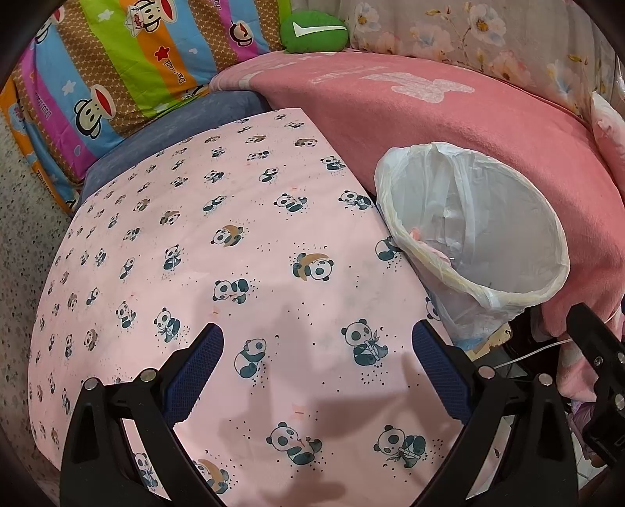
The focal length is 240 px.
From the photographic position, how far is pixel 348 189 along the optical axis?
260 mm

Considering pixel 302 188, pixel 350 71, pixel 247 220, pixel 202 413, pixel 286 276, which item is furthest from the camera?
pixel 350 71

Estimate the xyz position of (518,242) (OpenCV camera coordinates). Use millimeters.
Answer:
(302, -19, 268)

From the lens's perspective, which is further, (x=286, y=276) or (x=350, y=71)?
(x=350, y=71)

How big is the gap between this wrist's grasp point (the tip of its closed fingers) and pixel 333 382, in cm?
5.5

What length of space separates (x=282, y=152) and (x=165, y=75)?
0.870m

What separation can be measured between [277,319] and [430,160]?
27.8 cm

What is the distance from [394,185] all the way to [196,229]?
0.761 ft

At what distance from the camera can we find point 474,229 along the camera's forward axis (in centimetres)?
34.1

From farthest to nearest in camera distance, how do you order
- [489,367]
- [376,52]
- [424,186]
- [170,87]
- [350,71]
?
[376,52], [170,87], [350,71], [424,186], [489,367]

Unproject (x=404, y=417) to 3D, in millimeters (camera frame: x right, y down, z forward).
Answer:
(57, 107, 124)

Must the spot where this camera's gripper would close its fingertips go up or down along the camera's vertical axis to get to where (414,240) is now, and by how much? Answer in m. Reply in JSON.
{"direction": "up", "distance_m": 0.047}

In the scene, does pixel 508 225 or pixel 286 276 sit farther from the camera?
pixel 508 225

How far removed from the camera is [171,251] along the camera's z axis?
239 mm

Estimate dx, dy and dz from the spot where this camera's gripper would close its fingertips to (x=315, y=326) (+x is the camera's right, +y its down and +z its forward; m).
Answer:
(-0.002, 0.018, 0.043)

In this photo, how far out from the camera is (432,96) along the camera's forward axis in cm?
34.9

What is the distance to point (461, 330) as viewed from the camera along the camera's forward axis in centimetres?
18.1

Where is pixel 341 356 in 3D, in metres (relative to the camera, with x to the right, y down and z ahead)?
(0.017, 0.071, 0.157)

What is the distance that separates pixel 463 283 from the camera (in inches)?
6.18

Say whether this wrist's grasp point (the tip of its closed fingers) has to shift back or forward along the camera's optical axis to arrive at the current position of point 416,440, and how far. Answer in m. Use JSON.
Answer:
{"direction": "back", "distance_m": 0.018}

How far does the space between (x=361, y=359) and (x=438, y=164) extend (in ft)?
0.900

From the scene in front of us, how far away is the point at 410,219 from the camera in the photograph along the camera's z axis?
361 millimetres

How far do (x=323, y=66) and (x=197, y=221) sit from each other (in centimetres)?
66.4

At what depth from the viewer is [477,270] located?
0.369 metres

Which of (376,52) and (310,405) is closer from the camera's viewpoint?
(310,405)

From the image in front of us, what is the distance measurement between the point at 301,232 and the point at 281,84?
56.6 centimetres

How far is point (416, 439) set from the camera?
112 mm
